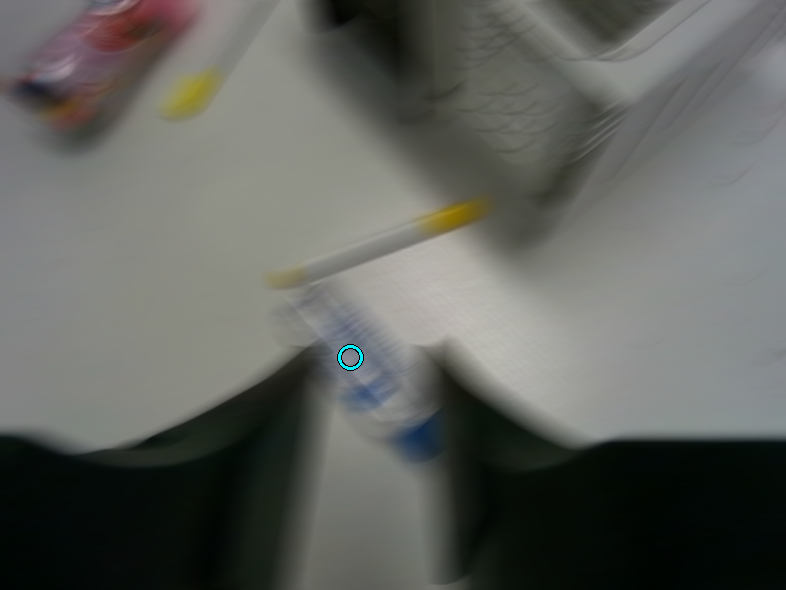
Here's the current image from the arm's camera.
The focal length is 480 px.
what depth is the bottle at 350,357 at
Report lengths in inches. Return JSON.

{"answer_in": 10.1}

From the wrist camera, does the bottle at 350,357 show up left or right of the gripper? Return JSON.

{"answer": "left"}

